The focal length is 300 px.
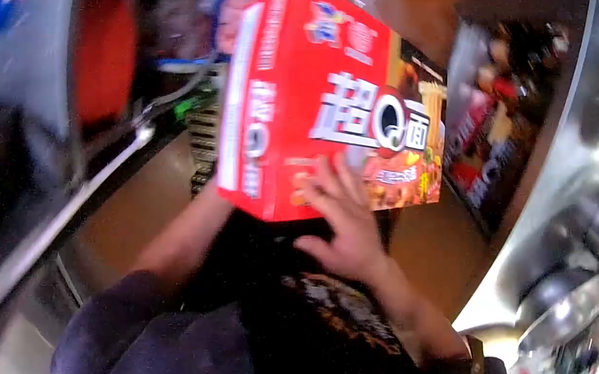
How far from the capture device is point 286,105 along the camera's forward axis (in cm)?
31.8

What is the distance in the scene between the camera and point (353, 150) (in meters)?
0.385

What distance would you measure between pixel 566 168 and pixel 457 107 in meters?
0.560

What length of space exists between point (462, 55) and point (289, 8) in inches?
31.53

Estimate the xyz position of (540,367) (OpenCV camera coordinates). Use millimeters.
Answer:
(1554, 1352, 1245)

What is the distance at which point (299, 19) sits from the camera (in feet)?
1.010

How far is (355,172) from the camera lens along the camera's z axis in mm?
383

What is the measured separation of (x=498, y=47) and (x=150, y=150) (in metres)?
1.265

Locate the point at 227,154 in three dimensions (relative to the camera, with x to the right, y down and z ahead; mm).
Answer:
(-98, -42, 387)

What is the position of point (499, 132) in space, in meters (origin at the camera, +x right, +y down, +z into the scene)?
(0.646, -0.171, 0.792)

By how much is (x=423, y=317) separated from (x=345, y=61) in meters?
0.371

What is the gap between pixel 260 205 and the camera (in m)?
0.329

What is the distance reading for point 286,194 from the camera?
32.8 cm

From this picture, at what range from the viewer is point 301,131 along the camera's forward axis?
328 mm

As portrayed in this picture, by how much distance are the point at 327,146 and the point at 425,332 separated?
0.295 metres

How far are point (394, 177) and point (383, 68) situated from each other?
0.578 ft

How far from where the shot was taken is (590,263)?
1.497ft

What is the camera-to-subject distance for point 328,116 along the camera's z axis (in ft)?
1.143

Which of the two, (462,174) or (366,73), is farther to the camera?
(462,174)
